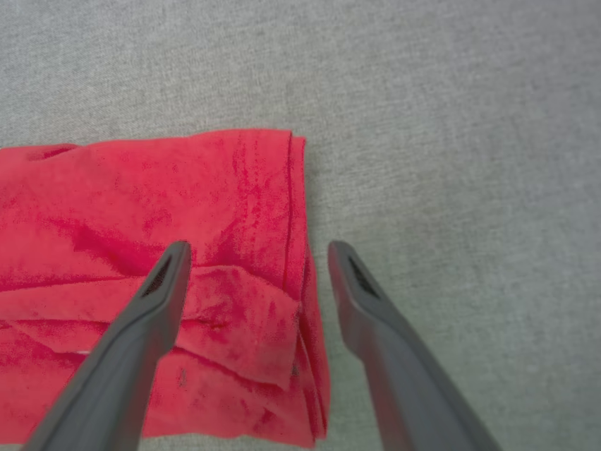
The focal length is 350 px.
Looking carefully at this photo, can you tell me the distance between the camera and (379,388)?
0.07 m

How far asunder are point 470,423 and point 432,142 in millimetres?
108

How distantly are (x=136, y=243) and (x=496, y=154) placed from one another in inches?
5.77

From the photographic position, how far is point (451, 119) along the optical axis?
0.475 feet

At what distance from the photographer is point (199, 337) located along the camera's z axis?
12.4 centimetres

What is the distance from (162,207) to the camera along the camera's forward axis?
13.8 cm

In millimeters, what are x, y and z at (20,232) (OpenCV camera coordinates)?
(-125, 3, 138)

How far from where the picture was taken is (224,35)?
0.519 feet

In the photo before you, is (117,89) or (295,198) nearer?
(295,198)

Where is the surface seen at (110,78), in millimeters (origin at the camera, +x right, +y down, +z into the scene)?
(-93, -72, 158)

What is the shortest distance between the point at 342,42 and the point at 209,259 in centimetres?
10.9

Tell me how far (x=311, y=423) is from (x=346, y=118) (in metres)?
0.12

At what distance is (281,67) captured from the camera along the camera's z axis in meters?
0.15

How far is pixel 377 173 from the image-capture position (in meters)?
0.14

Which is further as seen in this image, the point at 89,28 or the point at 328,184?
the point at 89,28

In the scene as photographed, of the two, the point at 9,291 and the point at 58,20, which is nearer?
the point at 9,291

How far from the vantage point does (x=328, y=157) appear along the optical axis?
14.5 centimetres

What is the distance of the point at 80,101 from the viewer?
0.516ft

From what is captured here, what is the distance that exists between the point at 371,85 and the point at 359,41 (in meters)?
0.02

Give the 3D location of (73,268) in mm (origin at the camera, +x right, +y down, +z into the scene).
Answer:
(-97, 18, 136)

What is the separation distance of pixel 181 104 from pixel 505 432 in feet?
0.60
